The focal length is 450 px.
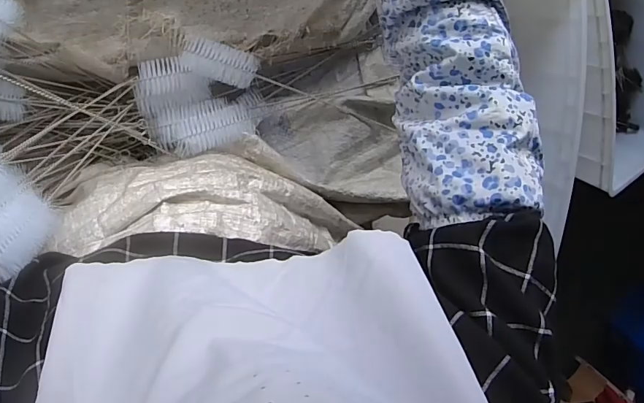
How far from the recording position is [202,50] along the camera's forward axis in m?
0.385

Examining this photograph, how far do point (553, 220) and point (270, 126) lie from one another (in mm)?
725

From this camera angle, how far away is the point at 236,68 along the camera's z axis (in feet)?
1.316

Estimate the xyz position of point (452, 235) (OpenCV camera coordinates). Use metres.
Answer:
(0.074, 0.020, 0.246)

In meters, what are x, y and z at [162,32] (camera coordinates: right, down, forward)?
(-0.148, -0.161, 0.385)

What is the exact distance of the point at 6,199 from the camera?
27.4 centimetres

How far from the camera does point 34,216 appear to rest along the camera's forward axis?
11.49 inches

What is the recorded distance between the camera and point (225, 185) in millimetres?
375

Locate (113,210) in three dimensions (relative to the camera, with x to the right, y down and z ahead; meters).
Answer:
(-0.176, 0.011, 0.353)

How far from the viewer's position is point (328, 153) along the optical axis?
479mm

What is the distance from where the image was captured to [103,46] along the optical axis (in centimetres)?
37.2

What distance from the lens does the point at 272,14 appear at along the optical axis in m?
0.426

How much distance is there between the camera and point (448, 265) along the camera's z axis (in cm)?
24.4
